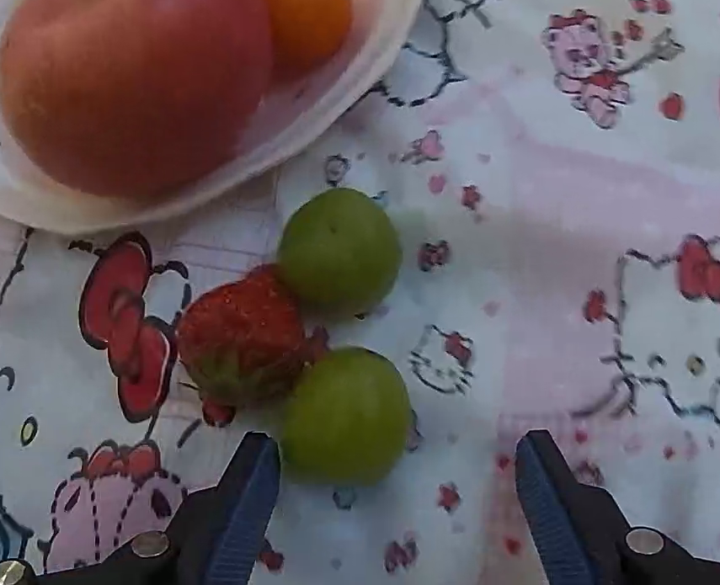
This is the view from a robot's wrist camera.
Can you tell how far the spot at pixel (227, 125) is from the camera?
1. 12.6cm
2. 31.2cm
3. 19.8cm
1

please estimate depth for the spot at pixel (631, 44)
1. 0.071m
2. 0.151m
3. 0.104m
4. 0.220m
2

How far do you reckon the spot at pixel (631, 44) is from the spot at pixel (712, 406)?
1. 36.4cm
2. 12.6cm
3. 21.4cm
2

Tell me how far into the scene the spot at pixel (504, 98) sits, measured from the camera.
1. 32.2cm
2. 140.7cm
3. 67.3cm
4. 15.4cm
4

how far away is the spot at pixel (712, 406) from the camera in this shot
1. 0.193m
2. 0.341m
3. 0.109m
3

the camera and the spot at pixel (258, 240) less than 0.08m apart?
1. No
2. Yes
1

